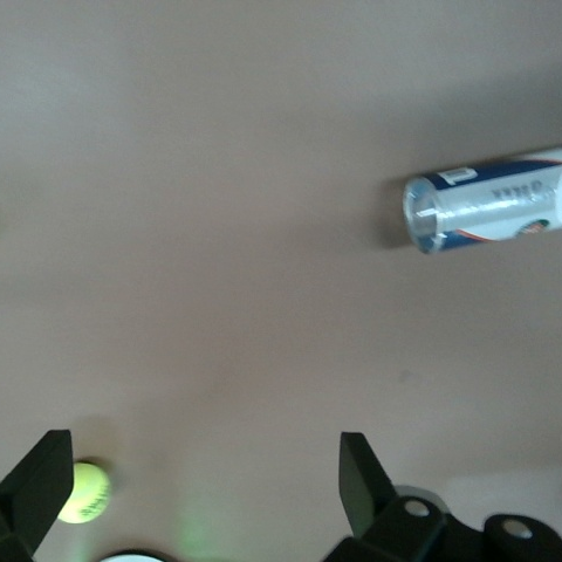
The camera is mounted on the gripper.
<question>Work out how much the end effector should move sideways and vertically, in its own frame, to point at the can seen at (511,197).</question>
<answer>10.4in to the right / 4.8in up</answer>
